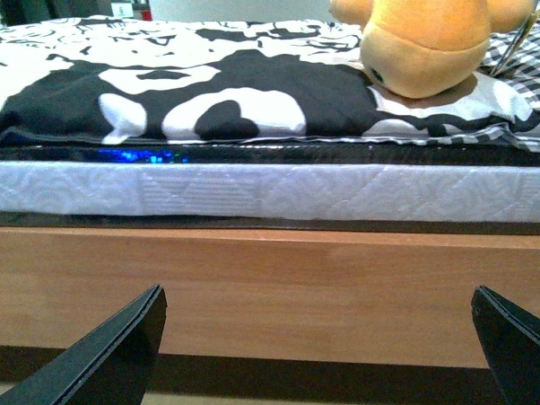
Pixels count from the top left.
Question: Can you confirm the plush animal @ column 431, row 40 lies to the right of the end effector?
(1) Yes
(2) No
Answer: 1

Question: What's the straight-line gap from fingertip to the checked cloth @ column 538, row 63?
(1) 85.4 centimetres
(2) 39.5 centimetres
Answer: 2

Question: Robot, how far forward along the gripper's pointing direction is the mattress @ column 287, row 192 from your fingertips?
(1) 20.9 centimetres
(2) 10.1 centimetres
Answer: 1

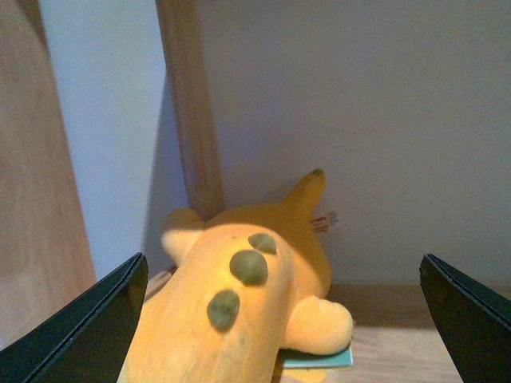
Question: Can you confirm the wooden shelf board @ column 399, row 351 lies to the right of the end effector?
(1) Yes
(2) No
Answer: 1

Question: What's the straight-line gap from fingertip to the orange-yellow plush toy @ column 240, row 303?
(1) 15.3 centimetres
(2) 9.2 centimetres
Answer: 2

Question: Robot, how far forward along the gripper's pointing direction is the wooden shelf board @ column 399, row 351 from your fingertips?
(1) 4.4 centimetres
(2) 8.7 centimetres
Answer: 2

